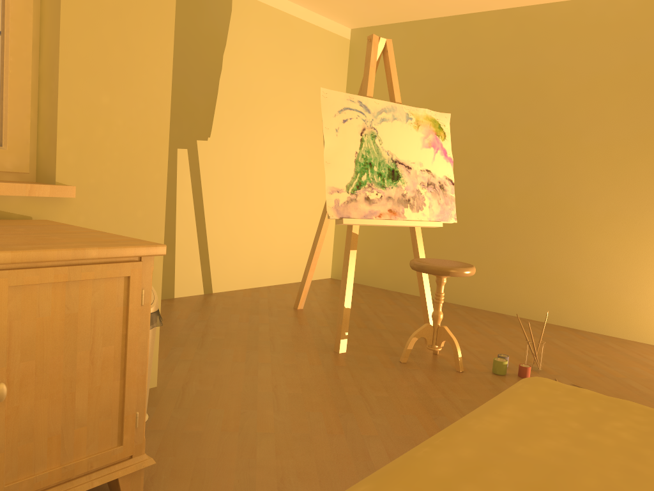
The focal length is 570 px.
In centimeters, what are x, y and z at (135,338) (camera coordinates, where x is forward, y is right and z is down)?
(150, -51, 25)

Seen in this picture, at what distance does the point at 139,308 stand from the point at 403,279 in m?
3.81

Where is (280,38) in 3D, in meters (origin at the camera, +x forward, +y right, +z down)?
(4.68, -0.38, -1.71)

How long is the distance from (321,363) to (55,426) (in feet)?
5.52

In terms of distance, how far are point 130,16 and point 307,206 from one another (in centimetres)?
319

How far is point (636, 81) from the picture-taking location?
3.91 m

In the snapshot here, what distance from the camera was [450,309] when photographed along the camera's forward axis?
458 cm

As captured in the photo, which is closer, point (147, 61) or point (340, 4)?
point (147, 61)

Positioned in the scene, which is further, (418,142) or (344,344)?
(418,142)

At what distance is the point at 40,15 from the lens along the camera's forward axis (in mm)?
2002

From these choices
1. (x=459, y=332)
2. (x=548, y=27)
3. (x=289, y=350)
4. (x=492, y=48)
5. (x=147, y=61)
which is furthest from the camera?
(x=492, y=48)

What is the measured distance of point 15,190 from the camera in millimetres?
1829

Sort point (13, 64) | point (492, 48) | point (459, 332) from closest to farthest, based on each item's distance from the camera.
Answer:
point (13, 64), point (459, 332), point (492, 48)

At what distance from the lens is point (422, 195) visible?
138 inches

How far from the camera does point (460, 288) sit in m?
4.78

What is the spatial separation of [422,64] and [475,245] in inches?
64.6

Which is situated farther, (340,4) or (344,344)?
(340,4)

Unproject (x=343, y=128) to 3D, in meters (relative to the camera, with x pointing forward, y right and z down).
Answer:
(3.17, 0.09, -0.65)

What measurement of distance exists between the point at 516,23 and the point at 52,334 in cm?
421

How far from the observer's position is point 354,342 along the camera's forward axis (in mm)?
3369

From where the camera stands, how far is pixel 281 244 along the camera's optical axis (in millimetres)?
5011

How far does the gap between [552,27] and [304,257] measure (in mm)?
2775

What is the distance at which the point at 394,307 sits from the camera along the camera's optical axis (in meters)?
4.45
